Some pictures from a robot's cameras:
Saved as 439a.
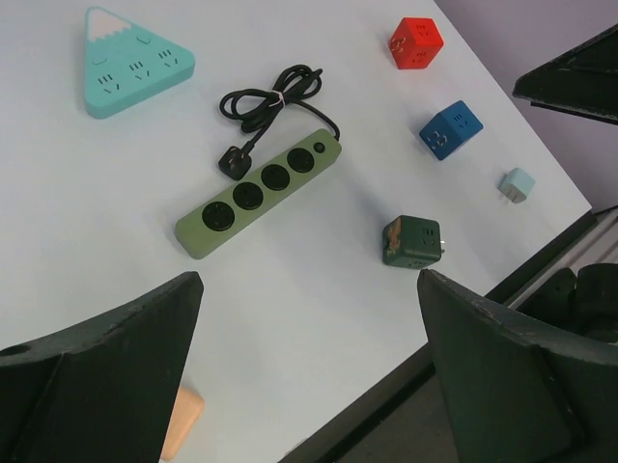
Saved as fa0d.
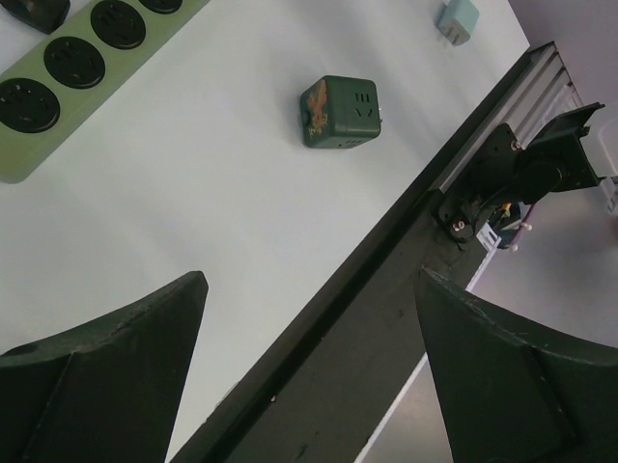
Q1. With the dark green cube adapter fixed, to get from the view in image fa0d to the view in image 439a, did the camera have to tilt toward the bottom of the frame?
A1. No.

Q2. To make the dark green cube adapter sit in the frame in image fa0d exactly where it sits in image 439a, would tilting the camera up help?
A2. Yes.

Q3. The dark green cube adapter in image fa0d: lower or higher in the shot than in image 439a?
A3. Higher.

